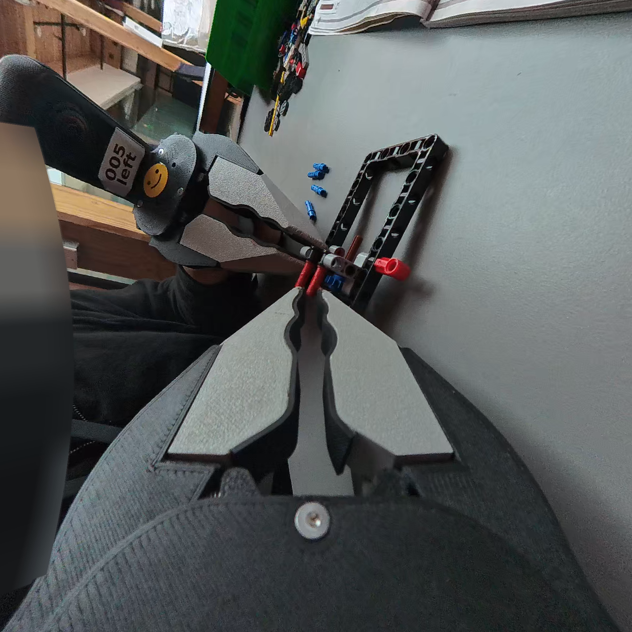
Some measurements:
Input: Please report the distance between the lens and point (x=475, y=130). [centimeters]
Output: About 12.0 cm from the camera.
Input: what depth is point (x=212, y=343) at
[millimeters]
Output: Point (x=212, y=343) sits about 349 mm away.
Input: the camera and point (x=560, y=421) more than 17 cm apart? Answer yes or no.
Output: No.
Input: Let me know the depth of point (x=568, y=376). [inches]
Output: Estimated at 3.1 in.
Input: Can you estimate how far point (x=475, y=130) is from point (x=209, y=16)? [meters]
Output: That's roughly 0.589 m.
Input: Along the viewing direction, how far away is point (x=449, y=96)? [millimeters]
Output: About 136 mm from the camera.
